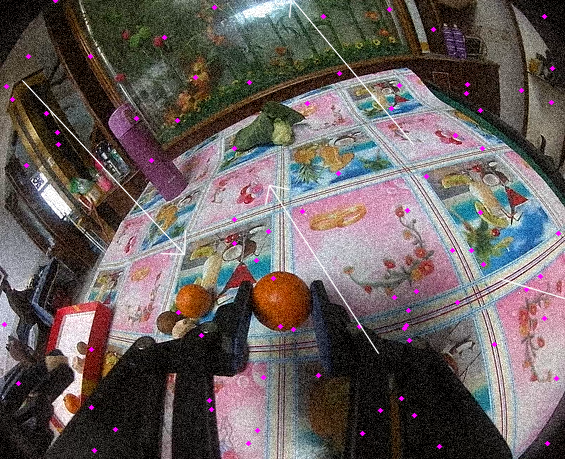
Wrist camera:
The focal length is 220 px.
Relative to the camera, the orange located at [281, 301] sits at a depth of 10 cm.
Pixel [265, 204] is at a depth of 26 cm.
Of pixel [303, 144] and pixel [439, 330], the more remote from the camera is pixel [303, 144].
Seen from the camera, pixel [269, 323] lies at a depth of 11 cm.
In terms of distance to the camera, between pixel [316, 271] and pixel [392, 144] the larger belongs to pixel [392, 144].
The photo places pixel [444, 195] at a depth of 16 cm.
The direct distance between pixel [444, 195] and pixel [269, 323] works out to 19 cm.
